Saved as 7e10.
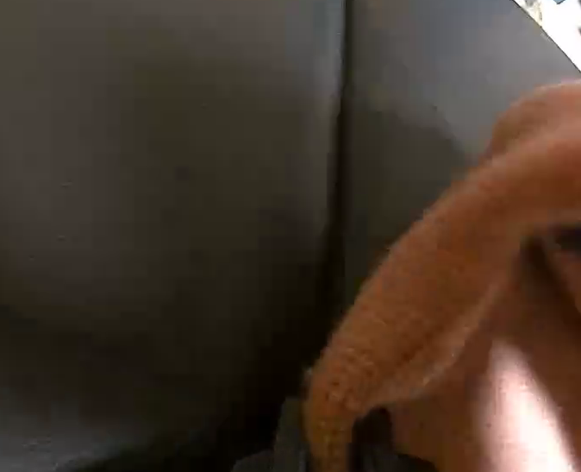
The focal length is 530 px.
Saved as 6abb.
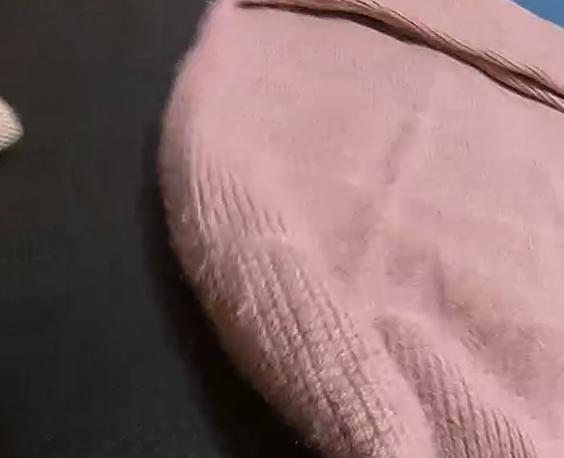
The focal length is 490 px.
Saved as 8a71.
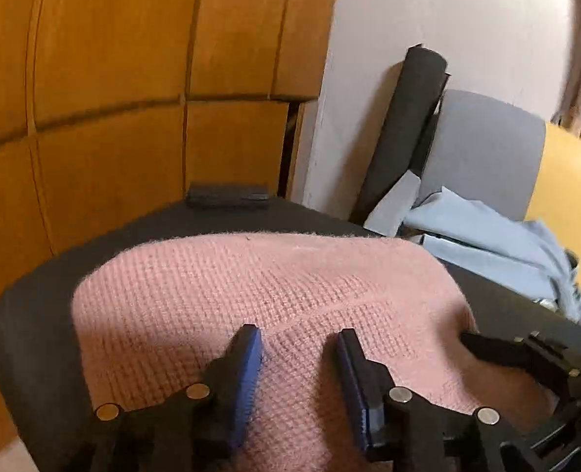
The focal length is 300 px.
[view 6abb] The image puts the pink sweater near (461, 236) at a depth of 7 inches.
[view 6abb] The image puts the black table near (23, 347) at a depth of 5 inches.
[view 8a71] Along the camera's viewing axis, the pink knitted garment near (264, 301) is 5 inches out.
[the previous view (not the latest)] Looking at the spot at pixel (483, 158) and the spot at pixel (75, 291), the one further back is the spot at pixel (483, 158).
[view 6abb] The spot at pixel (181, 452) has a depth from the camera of 4 inches.
